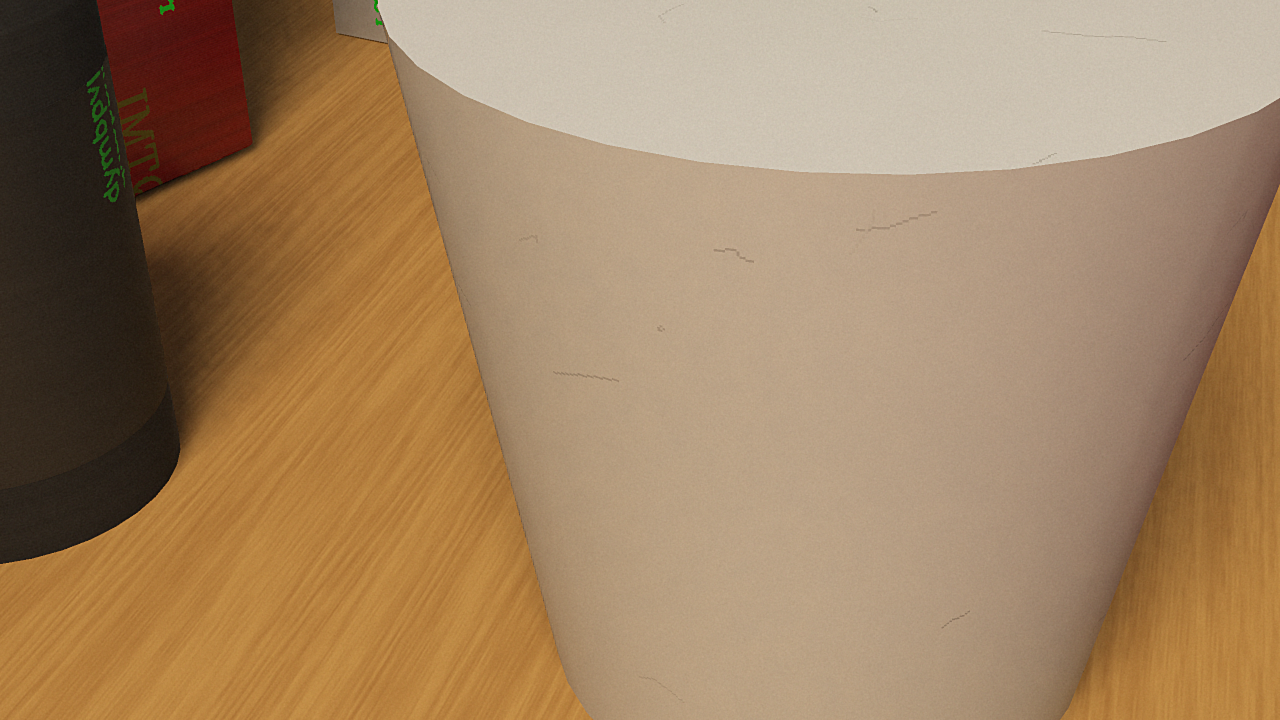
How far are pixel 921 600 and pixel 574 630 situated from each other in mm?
55

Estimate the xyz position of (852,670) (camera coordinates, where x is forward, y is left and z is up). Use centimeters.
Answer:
(22.0, -2.7, -4.0)

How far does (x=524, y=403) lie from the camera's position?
0.715ft

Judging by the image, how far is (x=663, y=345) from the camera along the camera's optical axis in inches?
7.54

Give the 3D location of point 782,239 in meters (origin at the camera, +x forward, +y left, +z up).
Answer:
(0.176, -0.015, 0.012)

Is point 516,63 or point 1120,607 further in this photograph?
point 1120,607

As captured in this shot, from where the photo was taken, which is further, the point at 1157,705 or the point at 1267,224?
the point at 1267,224

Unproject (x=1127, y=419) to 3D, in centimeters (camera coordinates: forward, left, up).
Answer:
(20.5, -5.8, -0.7)

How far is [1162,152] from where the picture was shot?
17.6cm

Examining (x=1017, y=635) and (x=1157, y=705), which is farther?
(x=1157, y=705)

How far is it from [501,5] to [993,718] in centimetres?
11.5

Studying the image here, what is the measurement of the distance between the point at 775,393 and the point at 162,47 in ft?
0.831

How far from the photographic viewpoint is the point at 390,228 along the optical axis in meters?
0.394

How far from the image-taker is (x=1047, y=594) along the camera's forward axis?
0.221 metres

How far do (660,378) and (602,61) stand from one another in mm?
36

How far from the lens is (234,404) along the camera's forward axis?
0.333 metres

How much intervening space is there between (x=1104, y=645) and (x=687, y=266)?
12.3 centimetres

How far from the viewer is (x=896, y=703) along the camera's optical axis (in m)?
0.225

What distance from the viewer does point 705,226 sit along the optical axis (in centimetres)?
17.8

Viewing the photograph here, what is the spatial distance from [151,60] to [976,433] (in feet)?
0.863

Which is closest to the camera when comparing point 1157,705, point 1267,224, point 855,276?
point 855,276

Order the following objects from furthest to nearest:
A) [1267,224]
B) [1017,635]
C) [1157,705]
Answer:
1. [1267,224]
2. [1157,705]
3. [1017,635]

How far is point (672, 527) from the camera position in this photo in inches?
8.31
